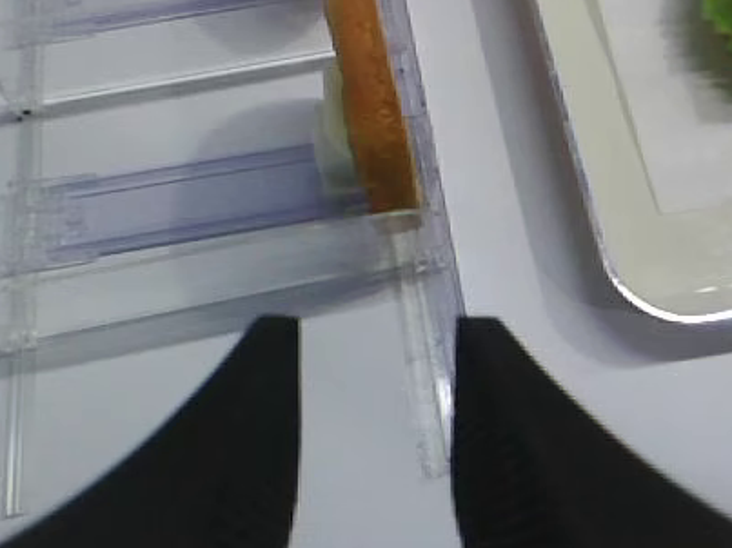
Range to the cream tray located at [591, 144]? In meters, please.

~0.370 m.

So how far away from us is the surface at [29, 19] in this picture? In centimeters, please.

~42.3 cm.

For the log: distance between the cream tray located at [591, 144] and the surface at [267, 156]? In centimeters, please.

~13.9 cm.

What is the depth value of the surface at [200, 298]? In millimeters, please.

~367 mm.

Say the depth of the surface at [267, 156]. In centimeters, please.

~38.6 cm.

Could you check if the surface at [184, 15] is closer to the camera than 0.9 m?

Yes.

